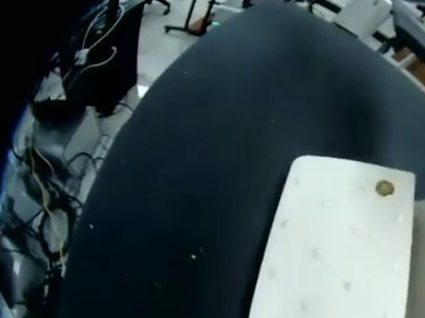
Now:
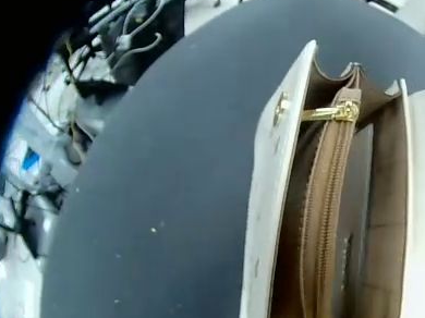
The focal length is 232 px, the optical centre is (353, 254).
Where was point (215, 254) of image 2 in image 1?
[253, 269]
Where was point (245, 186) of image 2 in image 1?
[267, 212]
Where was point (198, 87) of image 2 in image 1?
[203, 120]
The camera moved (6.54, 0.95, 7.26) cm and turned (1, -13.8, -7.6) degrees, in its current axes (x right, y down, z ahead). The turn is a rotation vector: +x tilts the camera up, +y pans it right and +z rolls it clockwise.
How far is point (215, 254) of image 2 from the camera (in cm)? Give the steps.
In image 1: (253, 269)
Lens distortion: too large to triangulate
Depth by eye: about 16.5 cm
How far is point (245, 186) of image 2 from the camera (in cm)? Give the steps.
In image 1: (267, 212)
Lens distortion: too large to triangulate
Depth by eye: about 18.0 cm
